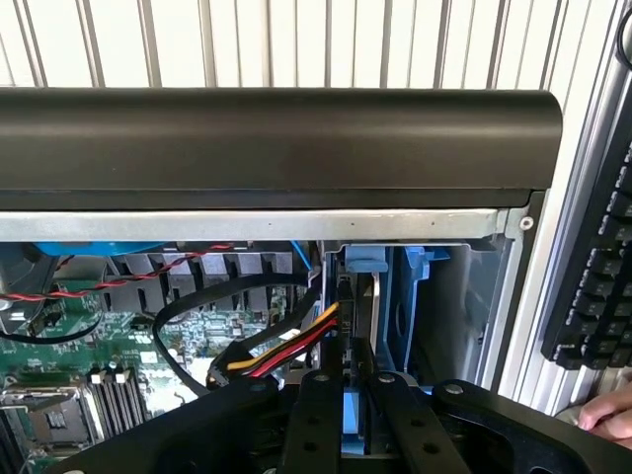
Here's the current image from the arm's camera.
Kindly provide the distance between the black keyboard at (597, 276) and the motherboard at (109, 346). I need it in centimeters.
40.5cm
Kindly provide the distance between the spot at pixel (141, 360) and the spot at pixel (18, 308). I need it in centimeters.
20.0cm
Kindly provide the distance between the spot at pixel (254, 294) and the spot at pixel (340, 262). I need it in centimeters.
8.7cm
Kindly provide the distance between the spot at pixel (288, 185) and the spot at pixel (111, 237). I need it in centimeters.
6.4cm
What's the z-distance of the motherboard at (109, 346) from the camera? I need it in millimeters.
329mm
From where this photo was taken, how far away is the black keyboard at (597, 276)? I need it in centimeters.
30.4cm
